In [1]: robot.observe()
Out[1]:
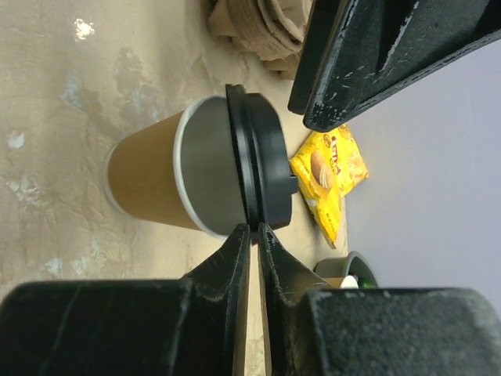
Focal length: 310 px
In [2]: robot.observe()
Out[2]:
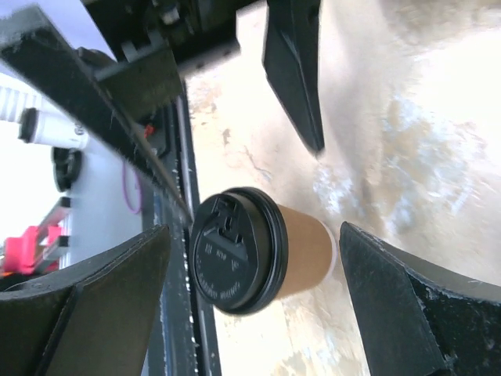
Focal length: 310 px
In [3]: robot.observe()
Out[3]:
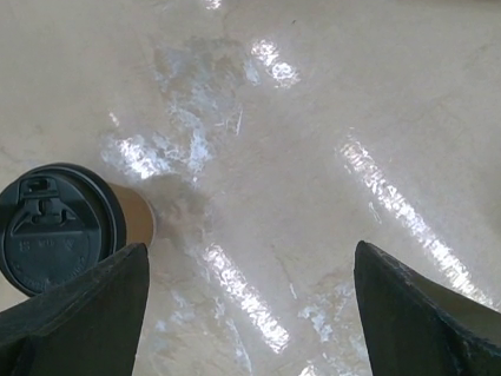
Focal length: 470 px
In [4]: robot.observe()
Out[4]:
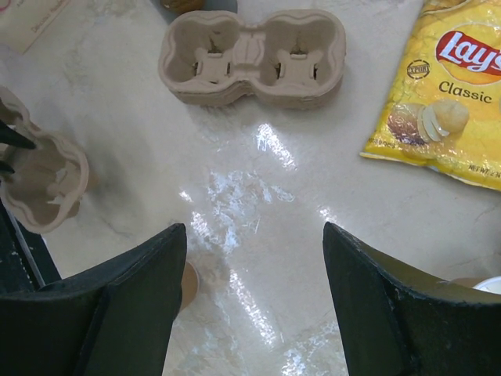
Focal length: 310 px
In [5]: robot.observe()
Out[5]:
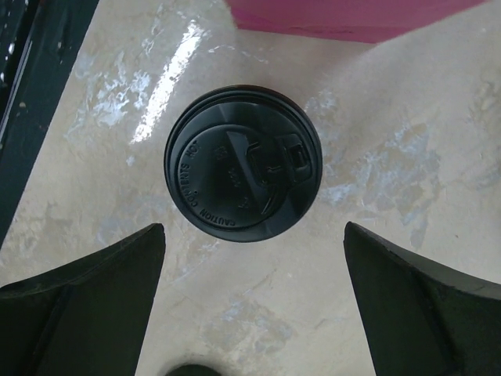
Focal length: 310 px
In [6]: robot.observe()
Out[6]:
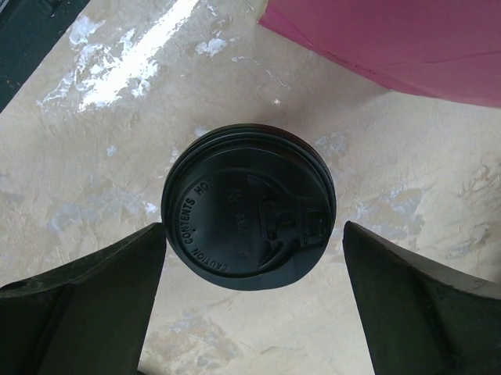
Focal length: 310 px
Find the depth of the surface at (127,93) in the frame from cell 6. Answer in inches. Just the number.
8.6

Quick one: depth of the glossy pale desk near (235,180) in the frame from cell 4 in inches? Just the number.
15.9

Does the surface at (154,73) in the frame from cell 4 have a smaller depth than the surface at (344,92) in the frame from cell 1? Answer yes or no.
no

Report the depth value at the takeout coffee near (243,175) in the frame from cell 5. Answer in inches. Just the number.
6.5

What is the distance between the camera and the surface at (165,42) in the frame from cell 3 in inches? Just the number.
14.9

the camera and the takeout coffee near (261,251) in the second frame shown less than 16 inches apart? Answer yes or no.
yes

